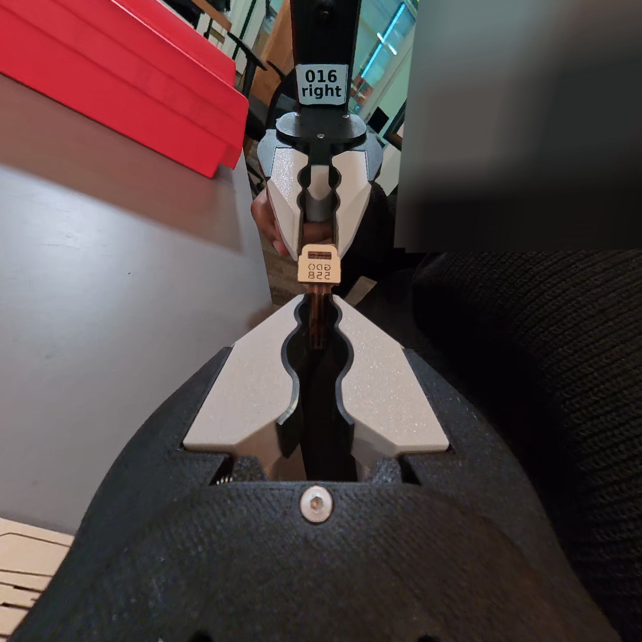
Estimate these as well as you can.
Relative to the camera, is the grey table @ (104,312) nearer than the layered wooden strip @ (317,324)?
No
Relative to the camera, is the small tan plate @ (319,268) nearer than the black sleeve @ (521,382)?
Yes
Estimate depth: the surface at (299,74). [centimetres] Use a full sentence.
The surface at (299,74) has a depth from the camera of 20.4 centimetres.
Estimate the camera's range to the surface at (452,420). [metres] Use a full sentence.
Looking through the camera, the surface at (452,420) is about 0.070 metres away.
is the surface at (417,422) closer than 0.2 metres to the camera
Yes
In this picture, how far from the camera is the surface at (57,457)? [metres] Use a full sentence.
Measured from the camera, the surface at (57,457) is 0.111 metres away.
